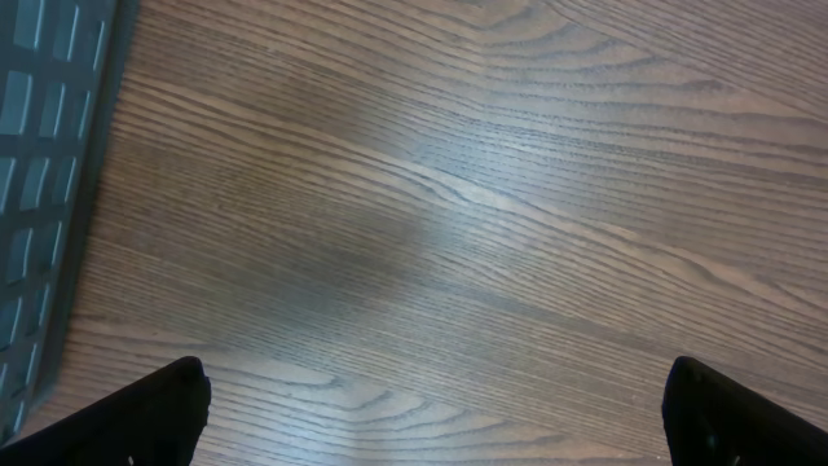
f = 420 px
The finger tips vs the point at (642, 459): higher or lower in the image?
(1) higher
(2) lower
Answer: (1) higher
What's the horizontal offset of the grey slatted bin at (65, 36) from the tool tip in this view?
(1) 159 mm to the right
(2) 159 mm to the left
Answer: (2) 159 mm to the left
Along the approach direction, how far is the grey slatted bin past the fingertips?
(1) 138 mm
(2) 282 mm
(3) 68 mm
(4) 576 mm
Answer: (1) 138 mm
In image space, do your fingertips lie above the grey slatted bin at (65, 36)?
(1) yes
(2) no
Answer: (2) no
